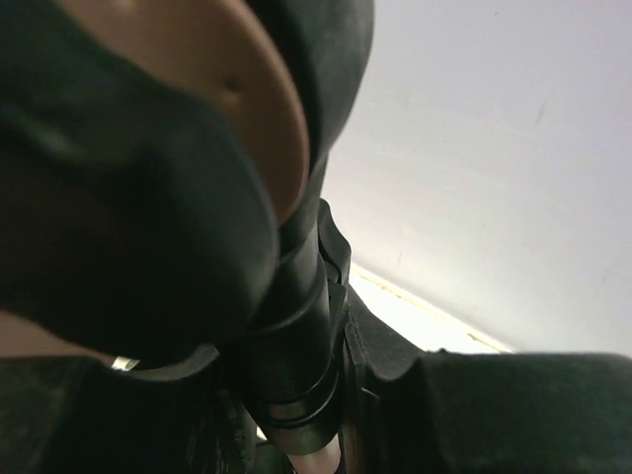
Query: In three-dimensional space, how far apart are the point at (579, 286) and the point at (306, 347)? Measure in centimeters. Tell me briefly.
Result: Somewhere around 45.3 cm.
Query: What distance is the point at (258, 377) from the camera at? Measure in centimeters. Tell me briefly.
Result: It's about 8.5 cm away.
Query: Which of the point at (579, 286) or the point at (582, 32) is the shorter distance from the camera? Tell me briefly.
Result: Going with the point at (582, 32).
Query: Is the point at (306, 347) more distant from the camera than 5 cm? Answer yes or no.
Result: yes
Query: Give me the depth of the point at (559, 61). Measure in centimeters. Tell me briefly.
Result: Approximately 32.7 cm.
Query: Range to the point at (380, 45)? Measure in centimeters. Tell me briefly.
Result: 43.2 cm.
